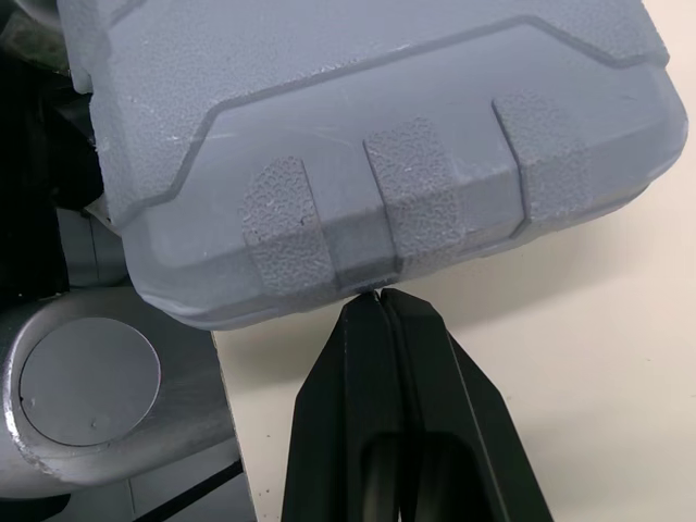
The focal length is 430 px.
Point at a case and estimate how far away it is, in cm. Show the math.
Location: (359, 120)
Endpoints: (102, 165), (671, 165)
Size in the image = 671 - 102 = 569 px
Actual size ≈ 10.5 cm
Distance = focal length × actual size / size in the image = 430 × 10.5 / 569 = 7.9 cm
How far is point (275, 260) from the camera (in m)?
0.07
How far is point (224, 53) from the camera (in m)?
0.07
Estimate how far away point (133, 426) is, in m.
0.22
